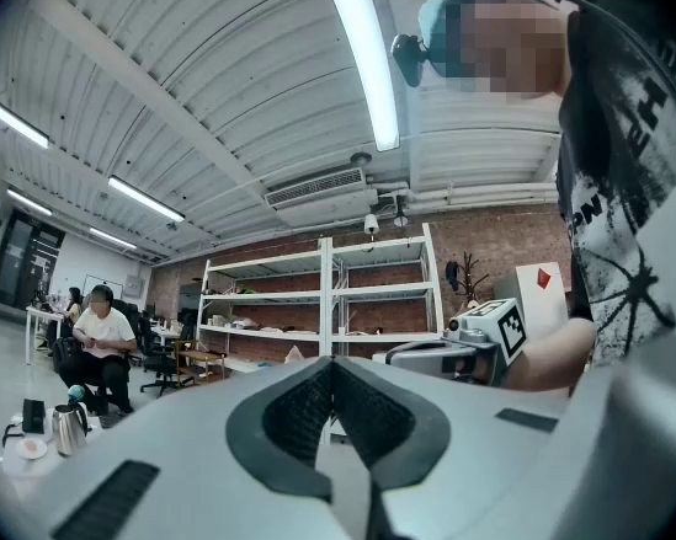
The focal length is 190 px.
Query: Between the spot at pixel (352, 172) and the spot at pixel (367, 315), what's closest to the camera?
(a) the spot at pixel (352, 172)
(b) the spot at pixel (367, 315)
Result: (a)
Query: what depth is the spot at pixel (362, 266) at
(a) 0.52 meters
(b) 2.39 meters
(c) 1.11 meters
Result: (b)
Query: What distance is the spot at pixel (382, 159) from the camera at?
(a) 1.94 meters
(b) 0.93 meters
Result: (a)
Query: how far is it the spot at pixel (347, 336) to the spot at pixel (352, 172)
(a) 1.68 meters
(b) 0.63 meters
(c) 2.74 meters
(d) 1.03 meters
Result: (a)
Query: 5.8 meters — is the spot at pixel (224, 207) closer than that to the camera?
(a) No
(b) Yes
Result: (b)
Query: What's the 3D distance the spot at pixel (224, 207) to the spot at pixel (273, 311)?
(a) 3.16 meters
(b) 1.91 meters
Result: (b)
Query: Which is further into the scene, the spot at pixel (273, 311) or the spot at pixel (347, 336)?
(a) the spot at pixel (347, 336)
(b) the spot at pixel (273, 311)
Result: (b)
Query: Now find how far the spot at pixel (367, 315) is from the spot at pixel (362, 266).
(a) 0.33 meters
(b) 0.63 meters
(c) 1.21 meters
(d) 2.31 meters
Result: (b)
